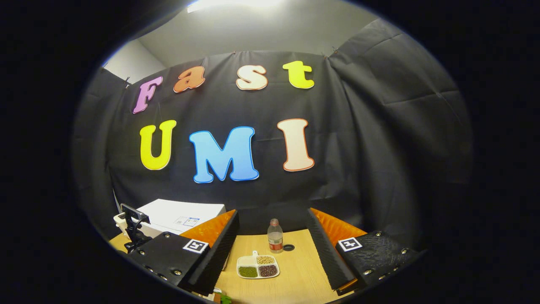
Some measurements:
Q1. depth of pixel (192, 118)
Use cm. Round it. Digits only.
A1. 62

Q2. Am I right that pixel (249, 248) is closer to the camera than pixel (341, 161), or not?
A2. yes

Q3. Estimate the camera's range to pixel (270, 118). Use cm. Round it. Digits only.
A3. 68

